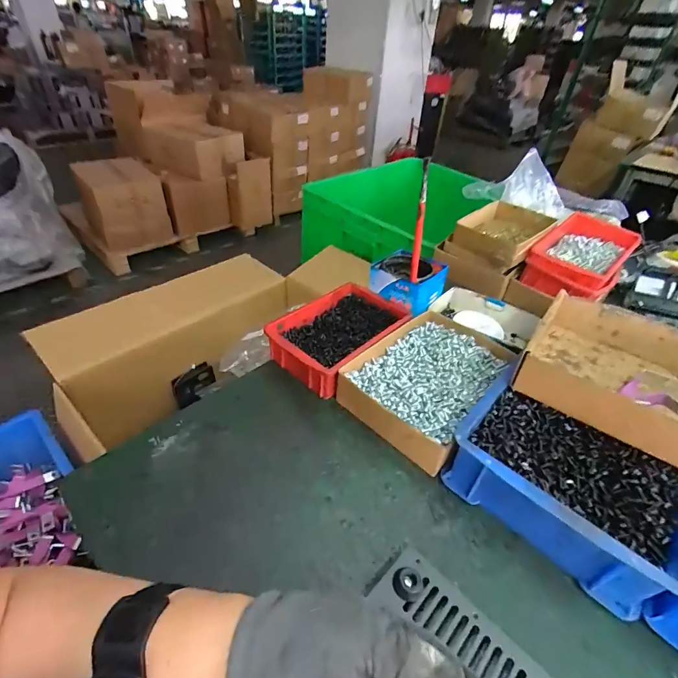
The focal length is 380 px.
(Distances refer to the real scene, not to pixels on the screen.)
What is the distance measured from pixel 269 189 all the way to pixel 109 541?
97.55 inches

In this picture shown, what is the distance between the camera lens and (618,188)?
2086 millimetres

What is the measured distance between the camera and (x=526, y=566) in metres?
0.366

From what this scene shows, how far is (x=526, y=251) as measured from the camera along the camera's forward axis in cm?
70.5

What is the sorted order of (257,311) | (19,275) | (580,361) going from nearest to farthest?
1. (580,361)
2. (257,311)
3. (19,275)

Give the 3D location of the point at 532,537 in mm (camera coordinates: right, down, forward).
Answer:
(194, 199, 381)

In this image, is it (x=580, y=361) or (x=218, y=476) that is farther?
(x=580, y=361)

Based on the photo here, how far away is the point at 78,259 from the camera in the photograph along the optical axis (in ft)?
7.173

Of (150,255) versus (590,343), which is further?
(150,255)

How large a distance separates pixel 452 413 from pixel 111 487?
38.3 cm

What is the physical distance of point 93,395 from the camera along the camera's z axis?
80.9 centimetres

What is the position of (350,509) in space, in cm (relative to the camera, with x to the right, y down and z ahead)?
(1.3, 18.0, 40.1)

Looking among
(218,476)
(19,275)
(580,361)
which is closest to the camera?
(218,476)

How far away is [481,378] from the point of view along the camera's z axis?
52.0cm

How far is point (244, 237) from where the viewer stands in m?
2.644

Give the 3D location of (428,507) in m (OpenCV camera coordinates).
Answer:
(0.096, 0.182, 0.409)

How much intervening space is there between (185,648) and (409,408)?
1.035ft

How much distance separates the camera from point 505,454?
0.388 metres

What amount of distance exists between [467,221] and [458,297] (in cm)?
20.8

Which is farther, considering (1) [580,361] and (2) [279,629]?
(1) [580,361]

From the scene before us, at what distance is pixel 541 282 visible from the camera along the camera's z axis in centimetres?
70.5

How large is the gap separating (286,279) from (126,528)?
718 mm

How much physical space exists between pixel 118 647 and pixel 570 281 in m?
0.762
